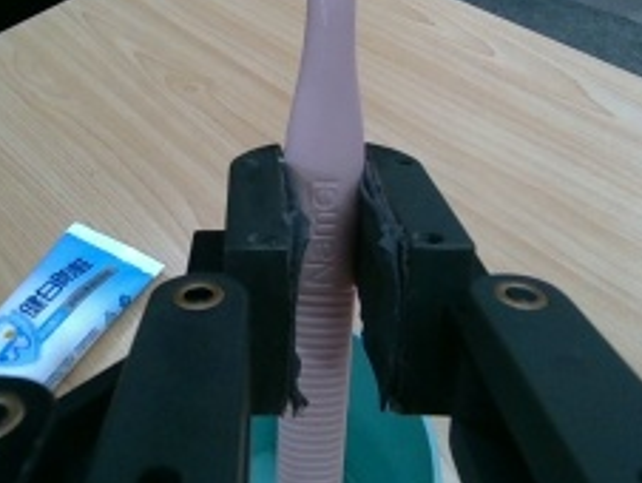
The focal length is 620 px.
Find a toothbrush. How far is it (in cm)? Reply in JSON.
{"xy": [322, 140], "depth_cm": 9.0}
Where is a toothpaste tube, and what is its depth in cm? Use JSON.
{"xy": [92, 274], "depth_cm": 30.3}
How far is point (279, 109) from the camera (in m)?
0.394
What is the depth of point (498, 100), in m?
0.385
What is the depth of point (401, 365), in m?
0.078
